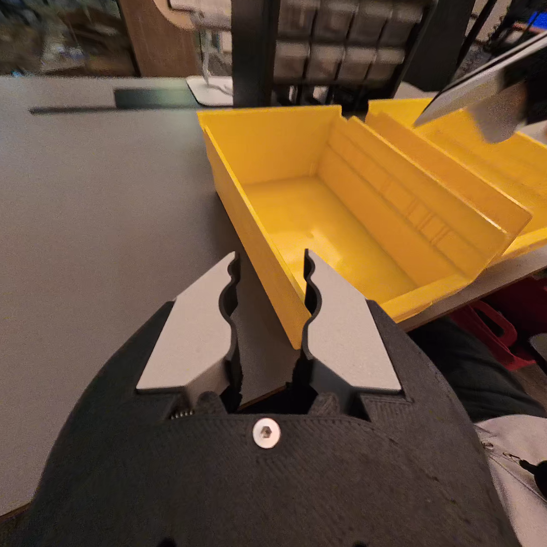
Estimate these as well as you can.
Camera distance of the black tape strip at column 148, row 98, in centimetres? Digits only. 51
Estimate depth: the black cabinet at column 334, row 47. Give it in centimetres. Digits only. 33
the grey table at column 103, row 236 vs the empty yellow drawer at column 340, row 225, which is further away empty yellow drawer
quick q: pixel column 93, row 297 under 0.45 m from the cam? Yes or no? Yes.
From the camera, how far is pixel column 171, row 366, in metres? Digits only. 0.07
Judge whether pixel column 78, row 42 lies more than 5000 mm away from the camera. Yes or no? No.
